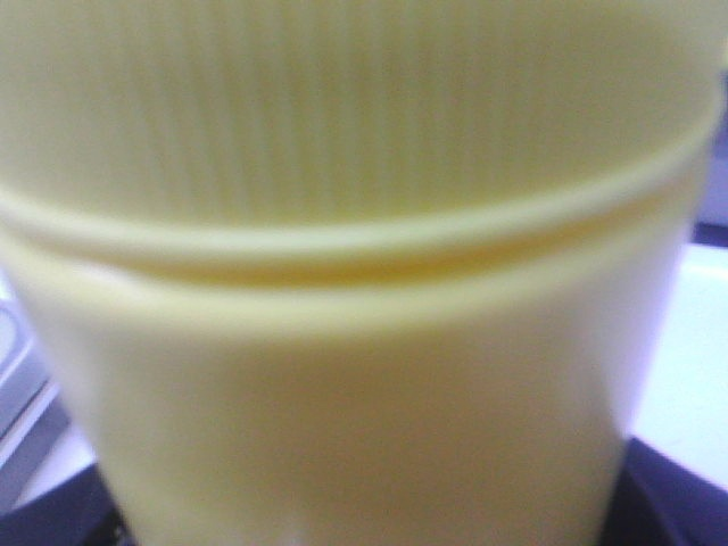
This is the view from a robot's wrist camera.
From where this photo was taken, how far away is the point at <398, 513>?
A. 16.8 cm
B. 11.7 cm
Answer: A
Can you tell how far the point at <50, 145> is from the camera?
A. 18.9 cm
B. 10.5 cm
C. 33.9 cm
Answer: C
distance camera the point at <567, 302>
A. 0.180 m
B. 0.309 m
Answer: B
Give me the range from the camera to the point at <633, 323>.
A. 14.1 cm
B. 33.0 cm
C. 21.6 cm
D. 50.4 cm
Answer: B
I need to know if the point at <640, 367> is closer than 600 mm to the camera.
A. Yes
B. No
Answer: A
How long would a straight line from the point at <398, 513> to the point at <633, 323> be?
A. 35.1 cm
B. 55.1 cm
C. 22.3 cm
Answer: C
